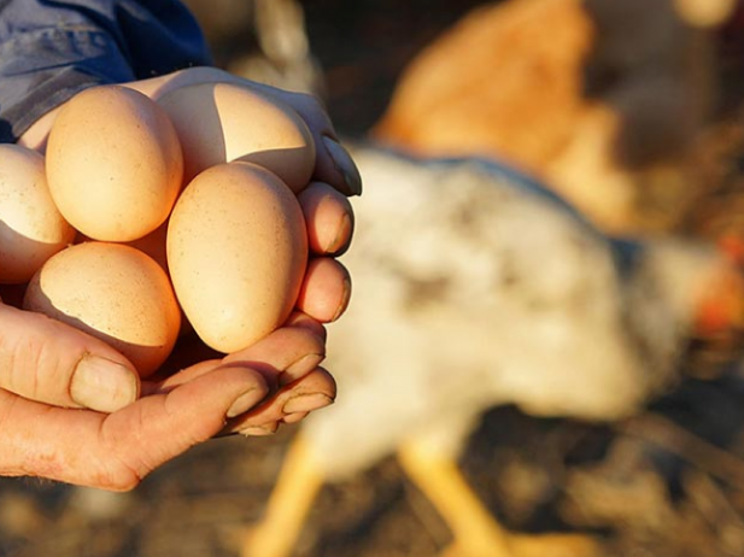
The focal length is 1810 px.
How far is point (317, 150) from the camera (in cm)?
56.8
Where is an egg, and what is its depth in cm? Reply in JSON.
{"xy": [235, 253], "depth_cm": 52.3}
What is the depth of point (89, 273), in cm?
52.5
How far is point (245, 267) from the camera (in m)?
0.521
